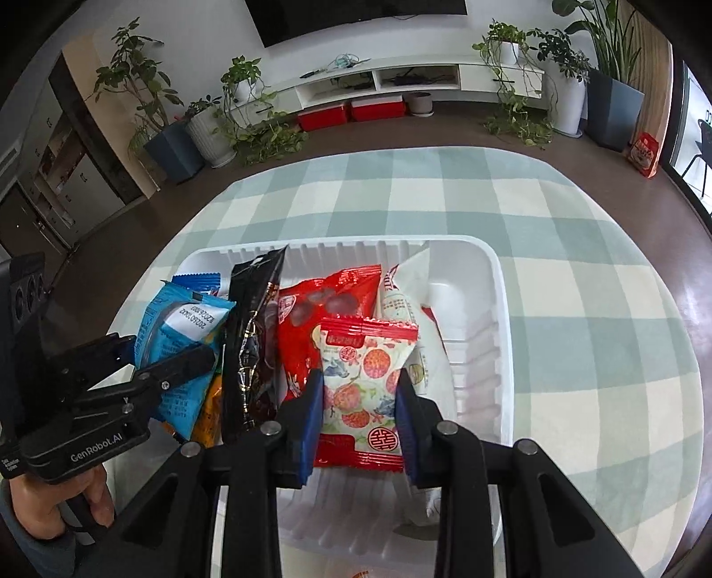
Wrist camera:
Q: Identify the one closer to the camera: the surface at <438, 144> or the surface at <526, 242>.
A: the surface at <526, 242>
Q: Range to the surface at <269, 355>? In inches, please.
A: about 5.6 inches
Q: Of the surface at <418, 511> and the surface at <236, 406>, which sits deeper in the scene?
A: the surface at <236, 406>
